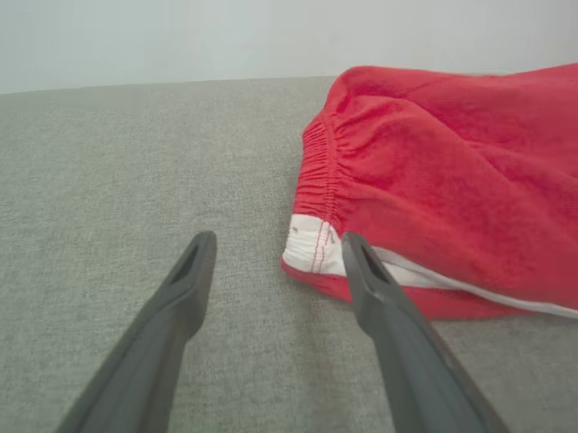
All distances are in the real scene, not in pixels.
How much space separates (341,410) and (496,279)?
8.6 centimetres

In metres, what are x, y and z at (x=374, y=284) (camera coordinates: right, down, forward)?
(0.023, 0.018, 0.083)

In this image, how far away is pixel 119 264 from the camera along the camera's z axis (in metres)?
0.153

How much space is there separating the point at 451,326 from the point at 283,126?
7.42 inches

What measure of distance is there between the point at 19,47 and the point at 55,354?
542 millimetres

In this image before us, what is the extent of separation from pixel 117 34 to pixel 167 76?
0.091 metres

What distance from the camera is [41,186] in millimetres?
192

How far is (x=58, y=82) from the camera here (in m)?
0.479

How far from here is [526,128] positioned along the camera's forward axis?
178 mm

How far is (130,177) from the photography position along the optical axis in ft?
0.658

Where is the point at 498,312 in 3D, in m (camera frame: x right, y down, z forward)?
(0.100, 0.046, 0.150)

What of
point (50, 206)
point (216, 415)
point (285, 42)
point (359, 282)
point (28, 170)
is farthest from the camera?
point (285, 42)

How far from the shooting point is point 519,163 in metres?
0.160

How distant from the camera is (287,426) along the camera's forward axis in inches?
4.48

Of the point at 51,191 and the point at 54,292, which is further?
the point at 51,191

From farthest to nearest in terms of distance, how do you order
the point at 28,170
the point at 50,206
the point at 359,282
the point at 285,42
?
the point at 285,42, the point at 28,170, the point at 50,206, the point at 359,282

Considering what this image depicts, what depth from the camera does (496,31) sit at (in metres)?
0.590

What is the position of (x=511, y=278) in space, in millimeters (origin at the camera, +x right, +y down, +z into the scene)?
(95, 27, 136)

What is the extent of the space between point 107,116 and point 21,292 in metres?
0.182

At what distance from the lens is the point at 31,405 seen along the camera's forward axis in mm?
108

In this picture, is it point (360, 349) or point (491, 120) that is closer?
point (360, 349)

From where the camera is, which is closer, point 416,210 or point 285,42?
point 416,210

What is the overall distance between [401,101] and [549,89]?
0.097 m
